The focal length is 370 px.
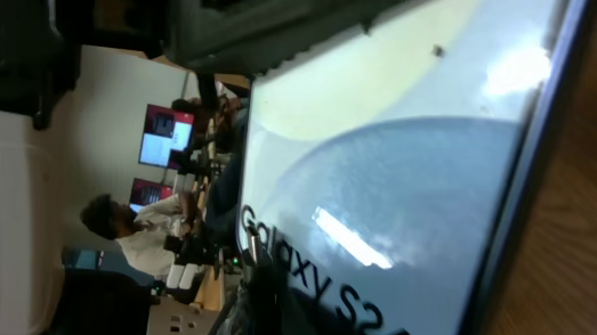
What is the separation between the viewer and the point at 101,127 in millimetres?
3324

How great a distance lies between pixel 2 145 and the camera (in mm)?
187

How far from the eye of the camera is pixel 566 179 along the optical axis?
379 millimetres

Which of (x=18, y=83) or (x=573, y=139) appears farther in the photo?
(x=573, y=139)

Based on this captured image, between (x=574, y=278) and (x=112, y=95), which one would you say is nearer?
(x=574, y=278)

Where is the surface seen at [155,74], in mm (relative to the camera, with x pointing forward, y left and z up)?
(3312, 1312, 855)

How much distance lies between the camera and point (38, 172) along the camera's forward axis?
8.04 inches

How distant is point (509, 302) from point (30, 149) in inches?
17.88

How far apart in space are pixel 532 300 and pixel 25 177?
45.0 centimetres

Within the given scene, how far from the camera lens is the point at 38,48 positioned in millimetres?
164

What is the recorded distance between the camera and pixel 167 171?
3.223 metres

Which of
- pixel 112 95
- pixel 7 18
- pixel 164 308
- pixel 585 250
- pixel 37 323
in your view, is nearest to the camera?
pixel 7 18

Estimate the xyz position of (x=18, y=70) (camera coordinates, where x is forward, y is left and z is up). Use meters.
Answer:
(0.167, 0.133, 0.047)

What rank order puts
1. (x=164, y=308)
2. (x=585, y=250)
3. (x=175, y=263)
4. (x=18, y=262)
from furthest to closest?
1. (x=175, y=263)
2. (x=585, y=250)
3. (x=164, y=308)
4. (x=18, y=262)

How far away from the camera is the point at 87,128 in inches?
130.34

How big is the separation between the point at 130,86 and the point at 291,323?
366.6cm

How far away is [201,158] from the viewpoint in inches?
112.41

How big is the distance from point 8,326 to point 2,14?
0.214 m

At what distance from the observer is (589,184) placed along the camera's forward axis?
1.179ft

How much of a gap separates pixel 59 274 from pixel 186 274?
158.2 cm

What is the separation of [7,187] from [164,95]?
339.2cm

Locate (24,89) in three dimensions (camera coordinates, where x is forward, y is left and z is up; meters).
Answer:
(0.173, 0.136, 0.039)

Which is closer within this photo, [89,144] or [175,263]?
[175,263]
